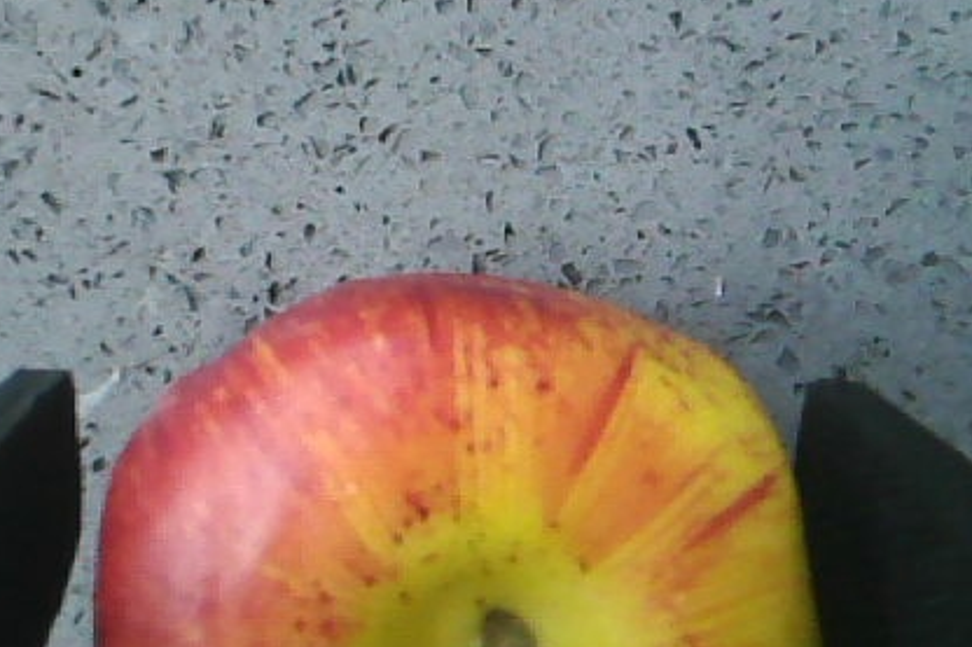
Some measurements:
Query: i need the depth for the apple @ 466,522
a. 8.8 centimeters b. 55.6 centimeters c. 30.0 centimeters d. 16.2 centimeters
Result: a
